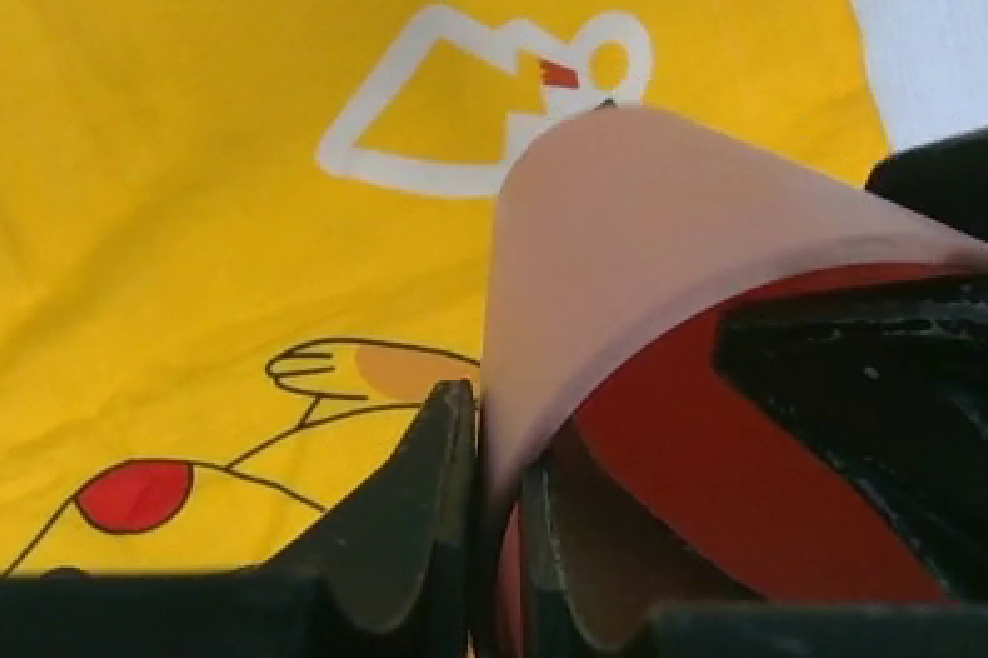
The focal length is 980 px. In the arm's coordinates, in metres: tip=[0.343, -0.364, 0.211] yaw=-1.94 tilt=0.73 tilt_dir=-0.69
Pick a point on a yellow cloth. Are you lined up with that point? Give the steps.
Yellow cloth: at (33, 28)
Spot straight below the gripper: (354, 241)
Offset right in the image ~ -0.094 m
Offset up in the image ~ 0.069 m
Image right, in the arm's axes = (cos(yaw), sin(yaw)) = (cos(-1.94), sin(-1.94)) = (-0.361, -0.933)
Image up, in the arm's axes = (-sin(yaw), cos(yaw)) = (0.933, -0.361)
Move = offset right * image right + offset up * image up = -0.094 * (-0.361, -0.933) + 0.069 * (0.933, -0.361) = (0.098, 0.063) m
Target = tip + move = (0.343, -0.364) + (0.098, 0.063) = (0.441, -0.301) m
Length of the move = sqrt(0.098**2 + 0.063**2) = 0.117 m
Lined up (within 0.02 m)? 0.117 >= 0.02, so no
